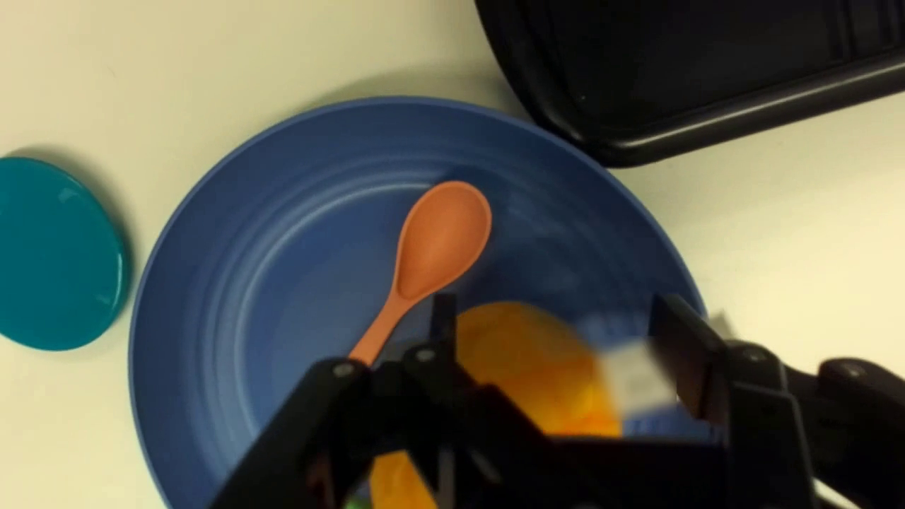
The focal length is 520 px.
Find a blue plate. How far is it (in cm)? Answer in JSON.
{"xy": [269, 273], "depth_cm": 24.7}
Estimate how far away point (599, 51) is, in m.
0.215
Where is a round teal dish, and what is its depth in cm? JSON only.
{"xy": [64, 262], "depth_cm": 26.1}
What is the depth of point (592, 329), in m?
0.229
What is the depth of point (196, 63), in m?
0.245
